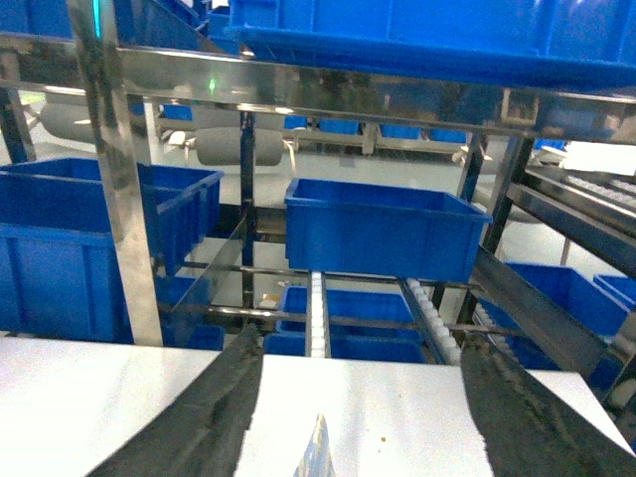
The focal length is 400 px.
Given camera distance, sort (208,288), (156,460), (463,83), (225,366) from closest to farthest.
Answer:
(156,460) → (225,366) → (463,83) → (208,288)

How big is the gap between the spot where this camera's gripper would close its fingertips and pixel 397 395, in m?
0.41

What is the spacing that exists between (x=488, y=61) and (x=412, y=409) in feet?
1.21

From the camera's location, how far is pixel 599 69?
0.35 metres

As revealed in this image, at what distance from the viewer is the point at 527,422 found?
7.2 cm

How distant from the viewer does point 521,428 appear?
0.07 metres

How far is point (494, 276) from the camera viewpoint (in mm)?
973

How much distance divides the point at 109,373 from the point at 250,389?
45.5 cm

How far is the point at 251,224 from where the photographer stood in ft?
3.88

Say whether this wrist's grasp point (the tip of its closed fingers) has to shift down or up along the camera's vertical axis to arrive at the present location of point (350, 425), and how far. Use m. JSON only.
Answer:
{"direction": "down", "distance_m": 0.168}

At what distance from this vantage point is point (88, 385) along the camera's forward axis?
450 mm

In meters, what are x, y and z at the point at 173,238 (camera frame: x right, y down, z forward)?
(-0.300, -0.020, 0.788)

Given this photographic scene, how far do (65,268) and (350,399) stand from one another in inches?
16.33

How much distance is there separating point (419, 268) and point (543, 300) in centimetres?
26.5

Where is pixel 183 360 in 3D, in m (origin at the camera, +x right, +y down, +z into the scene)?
(-0.173, 0.136, 0.487)

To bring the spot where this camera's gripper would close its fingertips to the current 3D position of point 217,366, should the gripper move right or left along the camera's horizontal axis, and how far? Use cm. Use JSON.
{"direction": "left", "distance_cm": 3.1}

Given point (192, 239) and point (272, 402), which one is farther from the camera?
point (192, 239)

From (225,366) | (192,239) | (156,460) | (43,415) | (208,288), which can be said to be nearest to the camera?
(156,460)

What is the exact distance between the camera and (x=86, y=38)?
0.33m

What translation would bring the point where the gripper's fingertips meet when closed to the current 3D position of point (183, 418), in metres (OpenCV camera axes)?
(-0.033, 0.006, -0.033)

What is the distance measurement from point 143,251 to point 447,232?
669 mm

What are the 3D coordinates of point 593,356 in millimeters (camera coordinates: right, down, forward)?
(427, 170, 632)

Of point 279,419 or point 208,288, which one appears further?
point 208,288

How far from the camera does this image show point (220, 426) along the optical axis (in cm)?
7.2

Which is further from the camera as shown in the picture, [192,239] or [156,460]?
[192,239]

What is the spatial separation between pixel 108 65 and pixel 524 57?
35.5 centimetres

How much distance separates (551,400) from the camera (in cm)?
7.6
